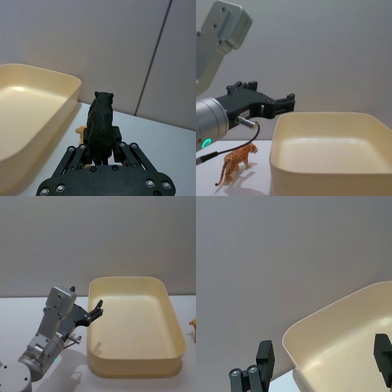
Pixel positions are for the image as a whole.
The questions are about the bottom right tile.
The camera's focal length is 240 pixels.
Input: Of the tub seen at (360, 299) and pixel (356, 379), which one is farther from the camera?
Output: The tub seen at (360, 299).
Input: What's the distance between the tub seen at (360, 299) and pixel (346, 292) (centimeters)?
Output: 3 cm.
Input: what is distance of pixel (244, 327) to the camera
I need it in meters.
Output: 0.37 m.
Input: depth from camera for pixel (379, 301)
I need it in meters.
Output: 0.45 m.
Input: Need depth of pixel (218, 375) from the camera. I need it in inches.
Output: 15 in.
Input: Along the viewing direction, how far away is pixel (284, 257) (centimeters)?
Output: 37 cm.
